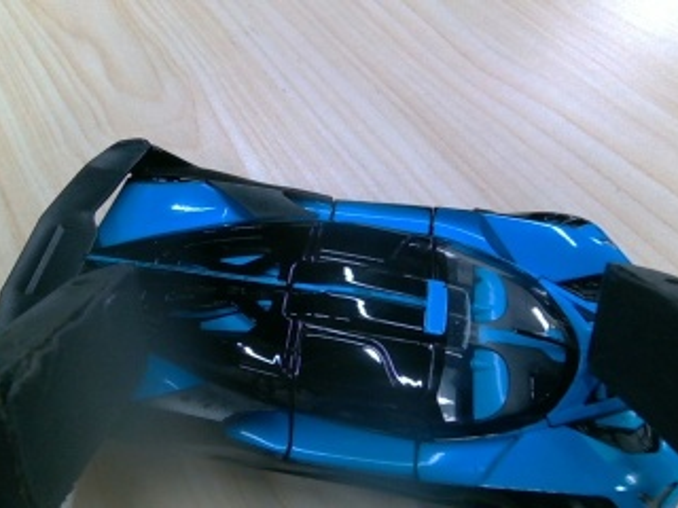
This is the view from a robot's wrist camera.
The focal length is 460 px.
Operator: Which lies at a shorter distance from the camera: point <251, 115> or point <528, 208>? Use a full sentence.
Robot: Looking at point <251, 115> and point <528, 208>, what sits nearer the lens is point <528, 208>.
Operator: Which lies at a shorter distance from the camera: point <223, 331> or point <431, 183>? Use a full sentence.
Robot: Looking at point <223, 331> and point <431, 183>, what sits nearer the lens is point <223, 331>.
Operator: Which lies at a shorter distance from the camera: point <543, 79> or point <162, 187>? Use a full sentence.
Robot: Looking at point <543, 79> and point <162, 187>, what sits nearer the lens is point <162, 187>.
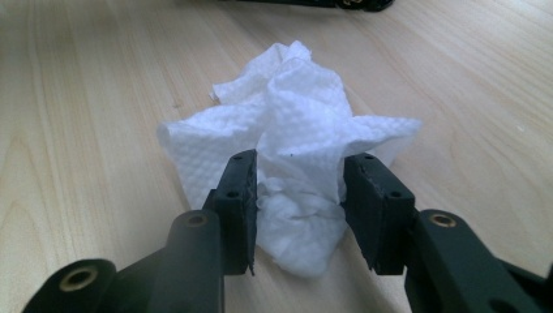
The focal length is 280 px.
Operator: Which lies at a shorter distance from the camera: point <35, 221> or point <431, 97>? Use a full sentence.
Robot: Looking at point <35, 221> and point <431, 97>, what sits nearer the lens is point <35, 221>.
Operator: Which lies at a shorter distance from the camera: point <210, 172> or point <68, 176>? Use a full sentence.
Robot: Looking at point <210, 172> and point <68, 176>, what sits nearer the lens is point <210, 172>.
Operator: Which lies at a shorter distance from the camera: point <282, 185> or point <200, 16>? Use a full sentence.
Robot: Looking at point <282, 185> and point <200, 16>, what sits nearer the lens is point <282, 185>.
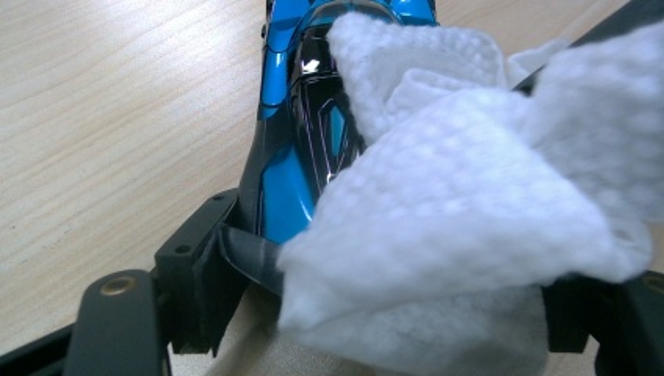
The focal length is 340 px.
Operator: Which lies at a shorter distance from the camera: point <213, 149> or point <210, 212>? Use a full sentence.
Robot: Looking at point <213, 149> and point <210, 212>, what sits nearer the lens is point <210, 212>.
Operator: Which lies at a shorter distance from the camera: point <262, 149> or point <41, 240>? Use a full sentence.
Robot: Looking at point <262, 149> and point <41, 240>, what sits nearer the lens is point <262, 149>.
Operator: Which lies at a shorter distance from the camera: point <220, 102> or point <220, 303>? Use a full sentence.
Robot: Looking at point <220, 102> and point <220, 303>, what sits nearer the lens is point <220, 303>.
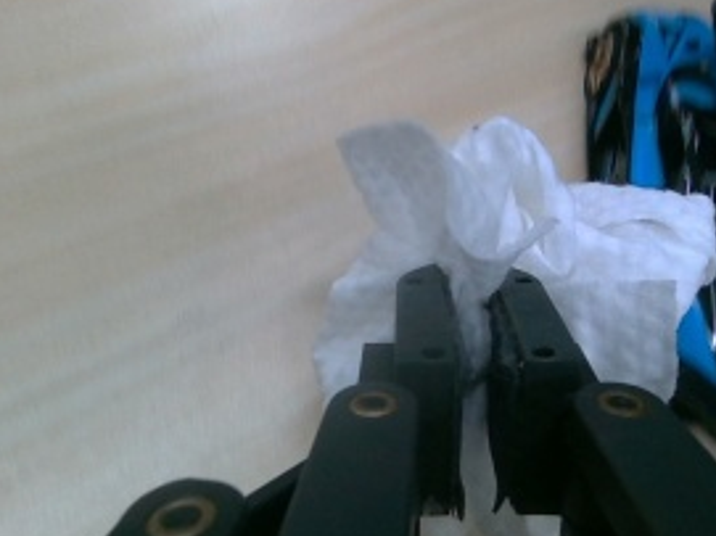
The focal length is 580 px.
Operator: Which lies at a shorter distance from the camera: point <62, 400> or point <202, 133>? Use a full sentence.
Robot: Looking at point <62, 400> and point <202, 133>, what sits nearer the lens is point <62, 400>.
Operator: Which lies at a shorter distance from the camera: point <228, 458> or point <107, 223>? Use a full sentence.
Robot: Looking at point <228, 458> and point <107, 223>, what sits nearer the lens is point <228, 458>.
